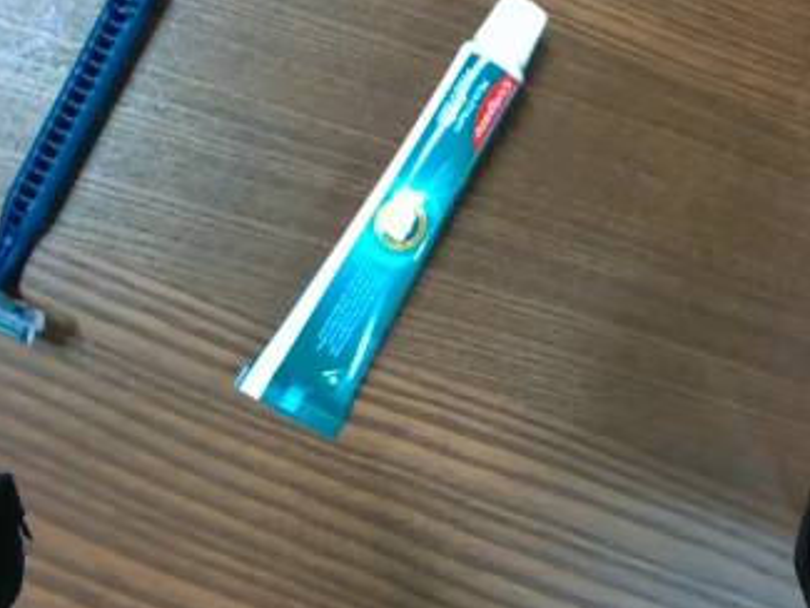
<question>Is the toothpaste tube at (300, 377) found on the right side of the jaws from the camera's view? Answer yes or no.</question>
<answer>no</answer>
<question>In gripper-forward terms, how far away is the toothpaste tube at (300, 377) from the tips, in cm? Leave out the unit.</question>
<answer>12.9</answer>
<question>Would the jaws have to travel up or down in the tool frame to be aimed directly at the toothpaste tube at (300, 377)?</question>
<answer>down</answer>
